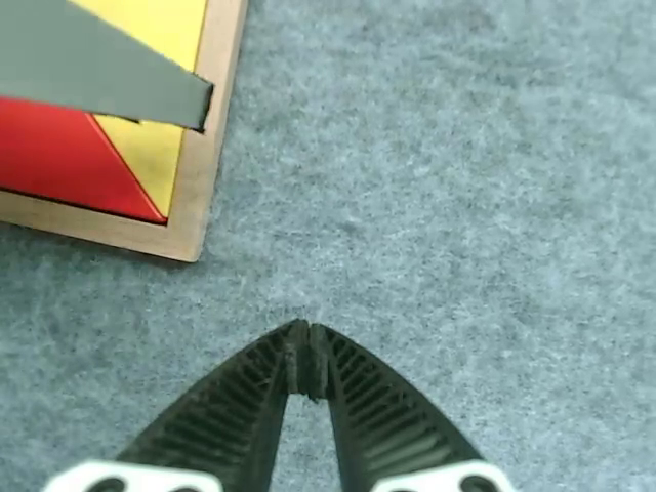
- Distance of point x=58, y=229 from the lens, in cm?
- 15.0 centimeters
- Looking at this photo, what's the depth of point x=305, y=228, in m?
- 0.158 meters
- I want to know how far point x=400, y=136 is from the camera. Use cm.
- 15.4 centimeters
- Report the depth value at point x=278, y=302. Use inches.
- 6.4 inches
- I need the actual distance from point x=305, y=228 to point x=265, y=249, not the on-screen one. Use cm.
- 1.6 centimeters
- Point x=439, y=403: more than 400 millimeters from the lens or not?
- Nope
